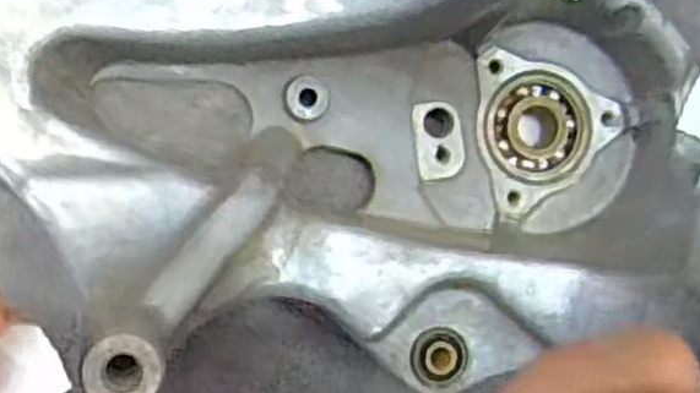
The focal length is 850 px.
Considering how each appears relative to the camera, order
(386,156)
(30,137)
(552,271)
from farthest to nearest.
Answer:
(386,156) → (552,271) → (30,137)

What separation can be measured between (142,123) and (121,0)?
0.179 ft

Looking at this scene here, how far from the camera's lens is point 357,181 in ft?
1.17

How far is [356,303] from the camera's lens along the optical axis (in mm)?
304

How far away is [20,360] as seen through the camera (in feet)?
0.58

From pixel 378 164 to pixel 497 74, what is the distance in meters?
0.07

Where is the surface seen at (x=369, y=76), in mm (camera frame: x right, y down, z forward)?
(7, -49, 345)

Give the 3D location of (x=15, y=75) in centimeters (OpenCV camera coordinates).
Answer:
(-11.5, -4.1, 27.9)

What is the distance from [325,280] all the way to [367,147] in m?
0.07

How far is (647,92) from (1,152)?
0.26 meters

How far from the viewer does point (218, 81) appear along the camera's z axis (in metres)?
0.33

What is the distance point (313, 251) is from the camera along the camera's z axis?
0.30 m

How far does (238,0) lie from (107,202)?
0.276ft

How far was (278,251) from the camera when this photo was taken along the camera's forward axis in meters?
0.29

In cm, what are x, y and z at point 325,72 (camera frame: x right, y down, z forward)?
(-1.0, -5.0, 33.9)

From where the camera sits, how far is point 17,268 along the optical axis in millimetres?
328

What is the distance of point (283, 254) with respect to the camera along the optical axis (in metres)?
0.30

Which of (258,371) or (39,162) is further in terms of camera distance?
(258,371)

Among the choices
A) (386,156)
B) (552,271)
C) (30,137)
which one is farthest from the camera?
(386,156)

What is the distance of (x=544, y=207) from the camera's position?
0.37 m

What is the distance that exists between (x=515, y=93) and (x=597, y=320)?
0.11 meters

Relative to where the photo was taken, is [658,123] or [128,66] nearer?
[128,66]
